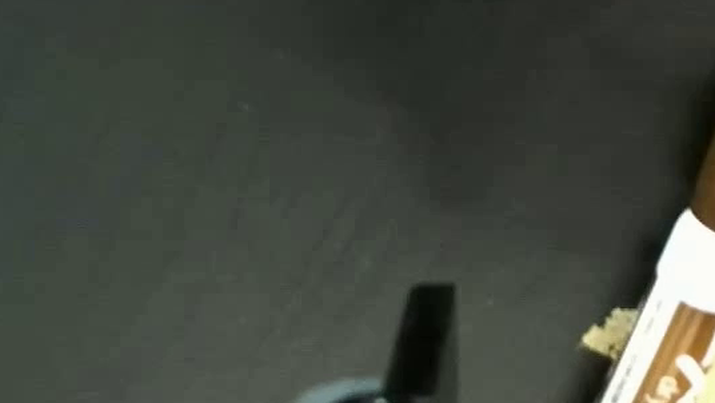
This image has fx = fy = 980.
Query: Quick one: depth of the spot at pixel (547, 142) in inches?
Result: From the lens, the spot at pixel (547, 142) is about 6.7 in away.
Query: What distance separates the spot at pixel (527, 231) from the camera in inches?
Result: The distance between the lens and the spot at pixel (527, 231) is 7.1 in.
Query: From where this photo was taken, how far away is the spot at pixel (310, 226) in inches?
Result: Relative to the camera, the spot at pixel (310, 226) sits at a depth of 7.3 in.
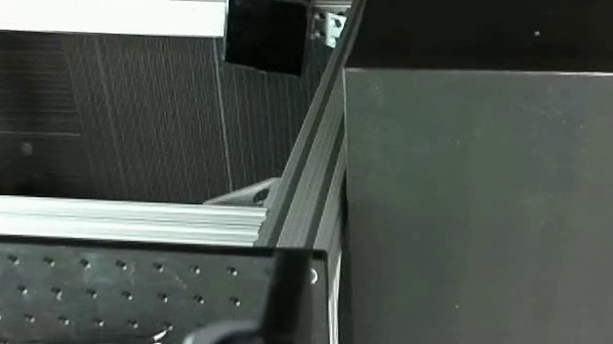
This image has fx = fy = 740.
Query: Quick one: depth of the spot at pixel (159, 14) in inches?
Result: From the lens, the spot at pixel (159, 14) is about 44.0 in away.
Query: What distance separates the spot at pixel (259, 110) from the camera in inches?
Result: The distance between the lens and the spot at pixel (259, 110) is 51.0 in.
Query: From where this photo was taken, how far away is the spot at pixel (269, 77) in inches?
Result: Relative to the camera, the spot at pixel (269, 77) sits at a depth of 49.8 in.
